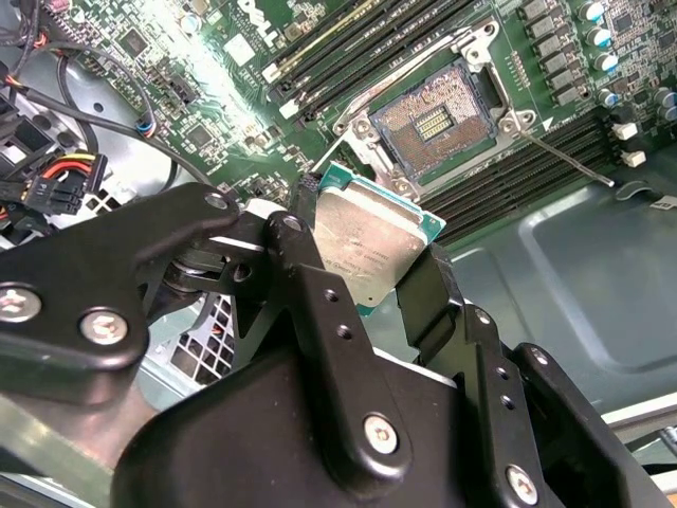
distance from the spot at <153, 98> to the thin locking lever at <565, 158> (centimeters) = 23.0
the spot at <507, 255> observed depth (centimeters) = 26.8
the spot at <512, 309> distance to camera (centimeters) = 23.7
camera-to-spot at <153, 98> distance (centimeters) = 24.2
camera range gap the thin locking lever at <565, 158> over the cpu at <369, 248> (centimeters) = 6.4
the spot at <374, 250> depth estimate (centimeters) = 15.3
the spot at <307, 192> distance from viewpoint (centimeters) = 13.9
